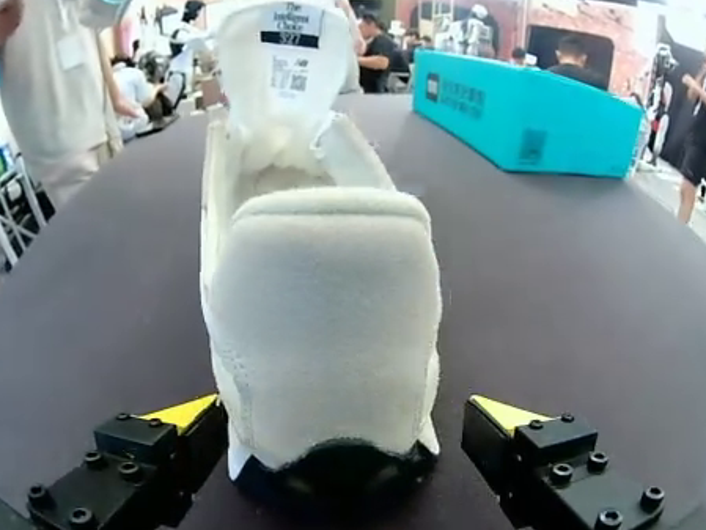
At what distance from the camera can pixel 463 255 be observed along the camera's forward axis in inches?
9.71

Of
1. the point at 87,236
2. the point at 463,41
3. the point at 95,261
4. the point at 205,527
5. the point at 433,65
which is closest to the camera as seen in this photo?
the point at 205,527

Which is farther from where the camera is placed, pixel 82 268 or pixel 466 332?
pixel 82 268

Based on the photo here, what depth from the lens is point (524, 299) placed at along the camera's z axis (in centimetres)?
20.8

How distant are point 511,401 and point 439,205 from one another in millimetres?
205

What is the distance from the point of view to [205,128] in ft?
1.968

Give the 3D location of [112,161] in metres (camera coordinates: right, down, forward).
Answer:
(-0.475, -0.214, 0.508)

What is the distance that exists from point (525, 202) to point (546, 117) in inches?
5.46

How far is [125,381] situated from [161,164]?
40.2cm

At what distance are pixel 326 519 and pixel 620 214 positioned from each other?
0.449 meters

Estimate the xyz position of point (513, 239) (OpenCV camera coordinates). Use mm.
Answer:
(140, -23, 265)

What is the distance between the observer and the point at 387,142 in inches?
18.22

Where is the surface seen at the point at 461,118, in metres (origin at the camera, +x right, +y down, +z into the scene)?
(0.171, -0.233, 0.469)

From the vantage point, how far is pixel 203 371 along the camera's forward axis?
16.4 centimetres

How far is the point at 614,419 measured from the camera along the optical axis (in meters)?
0.130

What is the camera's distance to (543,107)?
33.6 centimetres

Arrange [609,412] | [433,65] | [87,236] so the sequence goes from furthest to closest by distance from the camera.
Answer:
[433,65] > [87,236] > [609,412]

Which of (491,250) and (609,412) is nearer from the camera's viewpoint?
(609,412)

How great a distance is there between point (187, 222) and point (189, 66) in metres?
3.170

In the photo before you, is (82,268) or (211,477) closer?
(211,477)

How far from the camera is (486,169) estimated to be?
0.392 meters

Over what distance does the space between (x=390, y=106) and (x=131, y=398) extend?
0.728 m

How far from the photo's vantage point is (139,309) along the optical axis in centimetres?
20.0
